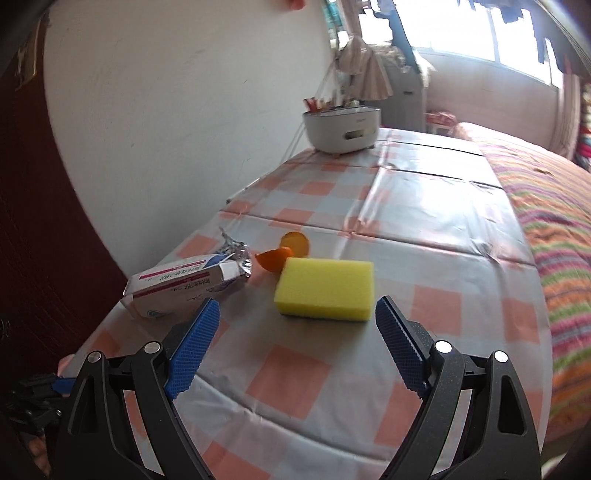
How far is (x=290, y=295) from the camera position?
19.8cm

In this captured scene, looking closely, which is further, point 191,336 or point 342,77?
point 342,77

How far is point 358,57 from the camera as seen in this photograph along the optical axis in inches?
42.29

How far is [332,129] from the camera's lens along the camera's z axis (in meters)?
0.499

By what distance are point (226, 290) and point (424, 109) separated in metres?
2.028

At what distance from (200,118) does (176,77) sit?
0.150 metres

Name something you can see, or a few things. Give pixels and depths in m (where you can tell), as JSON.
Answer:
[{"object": "sponge", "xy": [325, 287], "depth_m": 0.199}, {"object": "white container", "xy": [342, 126], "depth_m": 0.491}, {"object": "carton", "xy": [177, 291], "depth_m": 0.193}, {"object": "striped cover", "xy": [554, 239]}]

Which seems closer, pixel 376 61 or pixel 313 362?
pixel 313 362

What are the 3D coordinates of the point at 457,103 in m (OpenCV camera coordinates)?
(1.616, -1.390, 1.536)

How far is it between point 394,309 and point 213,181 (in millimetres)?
659

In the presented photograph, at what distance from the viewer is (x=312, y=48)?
2.914 ft

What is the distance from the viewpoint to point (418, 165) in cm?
45.3

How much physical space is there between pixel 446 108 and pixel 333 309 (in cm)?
251.2

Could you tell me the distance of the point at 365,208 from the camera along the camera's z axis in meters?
0.343

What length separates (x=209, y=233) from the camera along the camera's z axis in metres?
0.359

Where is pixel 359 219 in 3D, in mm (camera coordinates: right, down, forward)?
(91, -32, 323)

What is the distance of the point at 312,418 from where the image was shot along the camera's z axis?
5.24 inches

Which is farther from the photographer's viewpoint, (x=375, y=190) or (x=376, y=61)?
(x=376, y=61)
